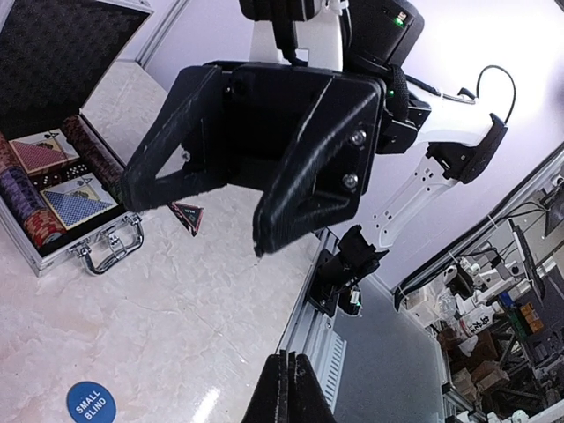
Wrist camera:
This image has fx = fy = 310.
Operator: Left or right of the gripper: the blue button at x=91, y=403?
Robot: Easy: left.
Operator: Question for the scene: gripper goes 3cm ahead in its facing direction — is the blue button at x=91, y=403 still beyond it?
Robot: Yep.
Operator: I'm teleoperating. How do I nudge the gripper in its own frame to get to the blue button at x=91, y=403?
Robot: It's 17.8cm to the left, 16.5cm down and 5.1cm forward.
